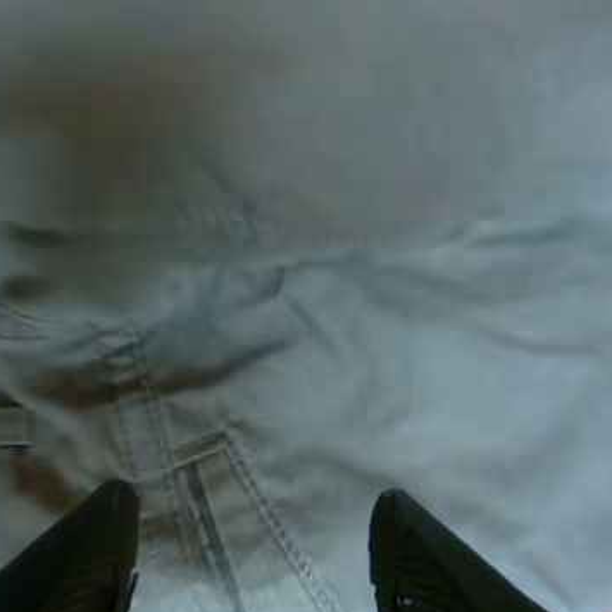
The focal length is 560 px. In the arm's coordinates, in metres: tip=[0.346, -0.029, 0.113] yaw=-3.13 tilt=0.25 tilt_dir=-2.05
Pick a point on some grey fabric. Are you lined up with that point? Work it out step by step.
Grey fabric: pixel (338, 250)
Going straight down, the gripper lands at: (218, 329)
Offset right in the image ≈ 0.043 m
Offset up in the image ≈ 0.029 m
Image right, in the arm's axes = (cos(yaw), sin(yaw)) = (cos(-3.13), sin(-3.13)) = (-1.000, -0.012)
Image up, in the arm's axes = (-sin(yaw), cos(yaw)) = (0.012, -1.000)
Move = offset right * image right + offset up * image up = 0.043 * (-1.000, -0.012) + 0.029 * (0.012, -1.000) = (-0.043, -0.030) m
Goal = tip + move = (0.346, -0.029) + (-0.043, -0.030) = (0.303, -0.059) m
Distance to move = sqrt((-0.043)^2 + (-0.030)^2) = 0.052 m
Lined up (within 0.02 m)? 0.052 >= 0.02, so no
